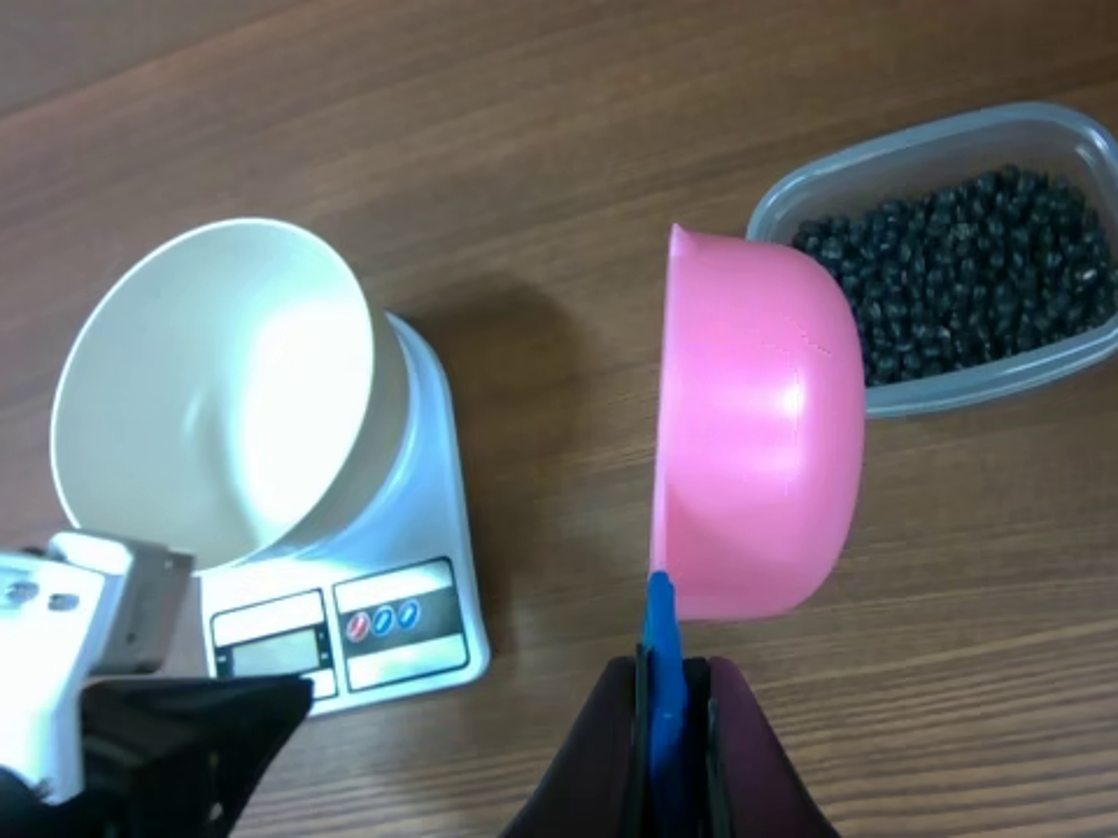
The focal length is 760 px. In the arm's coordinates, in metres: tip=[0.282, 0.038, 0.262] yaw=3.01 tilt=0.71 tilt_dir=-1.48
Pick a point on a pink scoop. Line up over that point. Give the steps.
Pink scoop: at (762, 420)
Going straight down, the gripper lands at: (785, 641)
Offset right in the image ≈ 0.012 m, ignoring height (the point only appears left of the landing spot because of the viewpoint)
Offset up in the image ≈ 0.037 m
Image right, in the arm's axes = (cos(yaw), sin(yaw)) = (cos(3.01), sin(3.01)) = (-0.991, 0.131)
Image up, in the arm's axes = (-sin(yaw), cos(yaw)) = (-0.131, -0.991)
Move = offset right · image right + offset up · image up = 0.012 · (-0.991, 0.131) + 0.037 · (-0.131, -0.991) = (-0.017, -0.035) m
New position = tip + move = (0.282, 0.038) + (-0.017, -0.035) = (0.265, 0.003) m
Distance to move = √((-0.017)² + (-0.035)²) = 0.039 m
Lined up before moving (within 0.02 m)? 0.039 ≥ 0.02, so no
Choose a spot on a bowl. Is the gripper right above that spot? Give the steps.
Bowl: at (923, 159)
Going straight down, the gripper lands at: (785, 641)
Offset right in the image ≈ 0.071 m
Offset up in the image ≈ 0.208 m
Image right, in the arm's axes = (cos(yaw), sin(yaw)) = (cos(3.01), sin(3.01)) = (-0.991, 0.131)
Image up, in the arm's axes = (-sin(yaw), cos(yaw)) = (-0.131, -0.991)
Move = offset right · image right + offset up · image up = 0.071 · (-0.991, 0.131) + 0.208 · (-0.131, -0.991) = (-0.098, -0.197) m
New position = tip + move = (0.282, 0.038) + (-0.098, -0.197) = (0.184, -0.159) m
Distance to move = √((-0.098)² + (-0.197)²) = 0.220 m
Lined up (within 0.02 m)? 0.220 ≥ 0.02, so no
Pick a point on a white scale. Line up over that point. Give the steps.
White scale: at (348, 613)
Going straight down, the gripper lands at: (785, 641)
Offset right in the image ≈ -0.218 m
Offset up in the image ≈ 0.011 m
Image right, in the arm's axes = (cos(yaw), sin(yaw)) = (cos(3.01), sin(3.01)) = (-0.991, 0.131)
Image up, in the arm's axes = (-sin(yaw), cos(yaw)) = (-0.131, -0.991)
Move = offset right · image right + offset up · image up = -0.218 · (-0.991, 0.131) + 0.011 · (-0.131, -0.991) = (0.215, -0.039) m
New position = tip + move = (0.282, 0.038) + (0.215, -0.039) = (0.497, -0.001) m
Distance to move = √(0.215² + (-0.039)²) = 0.219 m
Lined up before moving (within 0.02 m)? 0.219 ≥ 0.02, so no
